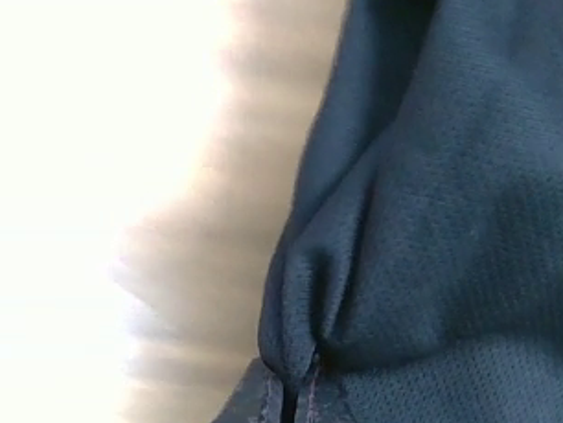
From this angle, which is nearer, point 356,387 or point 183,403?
point 356,387

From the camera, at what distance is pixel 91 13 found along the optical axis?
151 millimetres

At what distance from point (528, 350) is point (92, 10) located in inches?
4.31

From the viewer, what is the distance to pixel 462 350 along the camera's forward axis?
5.36 inches

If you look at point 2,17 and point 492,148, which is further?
point 2,17

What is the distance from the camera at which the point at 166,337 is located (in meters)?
0.166

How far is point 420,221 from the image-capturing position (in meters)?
0.131

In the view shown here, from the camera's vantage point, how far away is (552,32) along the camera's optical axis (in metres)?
0.137

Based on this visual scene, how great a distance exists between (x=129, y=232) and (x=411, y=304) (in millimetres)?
65

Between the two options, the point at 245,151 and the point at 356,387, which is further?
the point at 245,151

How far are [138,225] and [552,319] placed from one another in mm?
89

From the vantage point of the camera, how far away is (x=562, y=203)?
0.412 ft

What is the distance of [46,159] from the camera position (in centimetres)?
15.6

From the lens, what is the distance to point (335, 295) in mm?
133

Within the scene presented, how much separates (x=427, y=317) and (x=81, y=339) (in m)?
0.080

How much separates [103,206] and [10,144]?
0.022m

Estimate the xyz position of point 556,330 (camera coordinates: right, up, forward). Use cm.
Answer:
(5.3, -2.3, 13.5)

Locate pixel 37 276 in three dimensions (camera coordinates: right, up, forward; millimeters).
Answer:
(-53, -15, 161)

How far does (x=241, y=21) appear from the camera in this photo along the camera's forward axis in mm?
153

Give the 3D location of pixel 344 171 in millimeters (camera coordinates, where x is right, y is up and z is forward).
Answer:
(13, 8, 146)

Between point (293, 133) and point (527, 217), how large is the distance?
0.054m
